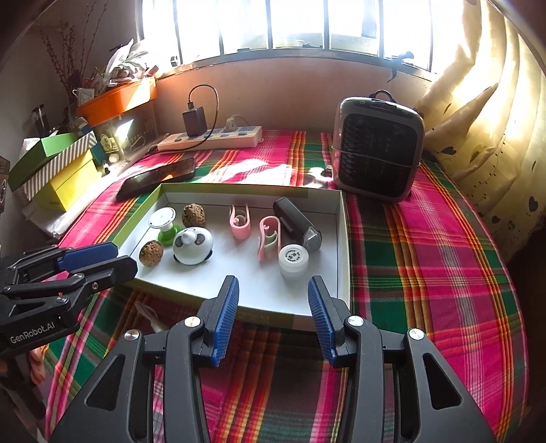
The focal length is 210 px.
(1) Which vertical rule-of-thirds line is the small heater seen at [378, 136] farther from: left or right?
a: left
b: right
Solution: a: left
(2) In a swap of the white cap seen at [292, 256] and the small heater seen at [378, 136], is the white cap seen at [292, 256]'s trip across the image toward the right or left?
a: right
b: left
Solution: a: right
